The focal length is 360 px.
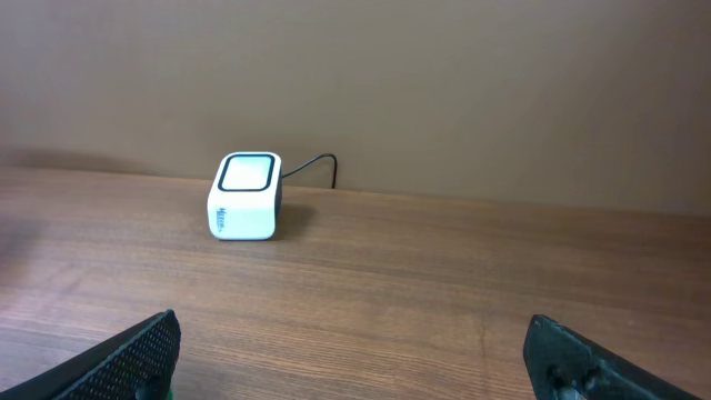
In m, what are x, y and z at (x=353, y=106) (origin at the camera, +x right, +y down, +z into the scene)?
(0.003, -0.150, 0.583)

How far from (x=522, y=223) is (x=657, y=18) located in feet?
1.041

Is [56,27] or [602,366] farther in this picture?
[56,27]

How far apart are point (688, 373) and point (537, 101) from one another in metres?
0.373

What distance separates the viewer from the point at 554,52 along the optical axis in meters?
0.504

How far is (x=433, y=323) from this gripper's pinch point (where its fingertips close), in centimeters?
28.8

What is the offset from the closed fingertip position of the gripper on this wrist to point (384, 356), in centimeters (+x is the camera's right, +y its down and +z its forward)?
(2.9, 10.5, 22.5)

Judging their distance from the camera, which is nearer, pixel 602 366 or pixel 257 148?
pixel 602 366

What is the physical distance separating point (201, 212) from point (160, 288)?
184 millimetres

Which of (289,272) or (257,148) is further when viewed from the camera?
(257,148)

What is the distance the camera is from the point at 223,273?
42.4 centimetres

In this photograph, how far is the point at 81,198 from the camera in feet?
1.997

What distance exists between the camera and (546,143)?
1.837ft

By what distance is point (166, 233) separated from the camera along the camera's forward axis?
505mm

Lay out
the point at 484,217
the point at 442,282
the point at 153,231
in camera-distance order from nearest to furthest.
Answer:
the point at 442,282
the point at 153,231
the point at 484,217

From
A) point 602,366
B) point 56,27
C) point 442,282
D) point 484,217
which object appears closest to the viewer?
point 602,366

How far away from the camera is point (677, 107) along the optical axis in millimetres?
509

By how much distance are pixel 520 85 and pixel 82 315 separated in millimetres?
618

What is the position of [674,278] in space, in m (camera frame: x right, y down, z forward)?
(0.384, 0.094, 0.424)

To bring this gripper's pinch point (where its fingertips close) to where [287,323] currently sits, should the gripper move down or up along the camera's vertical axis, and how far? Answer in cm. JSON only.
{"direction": "down", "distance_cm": 8.8}

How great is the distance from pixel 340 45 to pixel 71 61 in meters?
0.487

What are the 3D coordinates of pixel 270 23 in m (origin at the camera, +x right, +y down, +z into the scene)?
(-0.125, -0.268, 0.549)

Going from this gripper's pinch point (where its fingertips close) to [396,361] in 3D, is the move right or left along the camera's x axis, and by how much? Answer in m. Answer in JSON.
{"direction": "right", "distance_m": 0.039}

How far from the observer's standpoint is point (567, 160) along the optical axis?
1.857 ft

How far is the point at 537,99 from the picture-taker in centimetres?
53.4

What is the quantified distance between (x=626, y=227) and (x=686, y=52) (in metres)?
0.247

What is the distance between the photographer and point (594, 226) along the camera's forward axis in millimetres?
536
